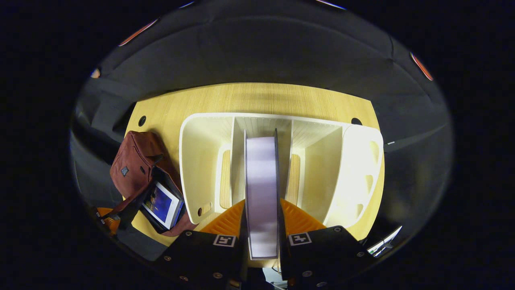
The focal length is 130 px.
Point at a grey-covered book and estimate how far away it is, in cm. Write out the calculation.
Location: (261, 193)
Edge pixels: (245, 196), (279, 194)
Span in the image = √((279 - 245)² + (196 - 194)²) = 34 px
Actual span ≈ 3.4 cm
Depth = focal length · actual span / span in the image = 130 · 3.4 / 34 = 13.0 cm
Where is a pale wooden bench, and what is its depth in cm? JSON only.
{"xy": [257, 96], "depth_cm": 37.9}
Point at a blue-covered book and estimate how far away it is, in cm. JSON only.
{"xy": [162, 204], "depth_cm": 27.4}
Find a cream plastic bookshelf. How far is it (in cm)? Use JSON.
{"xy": [201, 161], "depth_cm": 25.0}
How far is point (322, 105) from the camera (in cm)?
37.0
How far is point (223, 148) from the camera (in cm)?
33.4
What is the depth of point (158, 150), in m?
0.307
